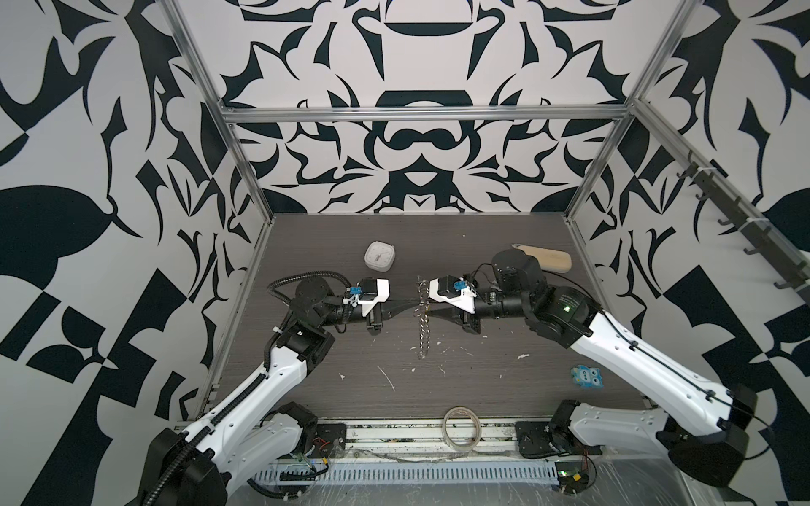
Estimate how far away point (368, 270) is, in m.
1.070
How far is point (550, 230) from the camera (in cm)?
122.7
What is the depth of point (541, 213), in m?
1.258
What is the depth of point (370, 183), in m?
1.169
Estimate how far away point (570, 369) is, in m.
0.859
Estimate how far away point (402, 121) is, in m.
0.989
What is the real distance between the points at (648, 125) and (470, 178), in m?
0.518
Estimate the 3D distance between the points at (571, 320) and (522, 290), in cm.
8.1
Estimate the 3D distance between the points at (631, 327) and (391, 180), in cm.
89.6
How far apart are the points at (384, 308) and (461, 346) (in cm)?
40.3
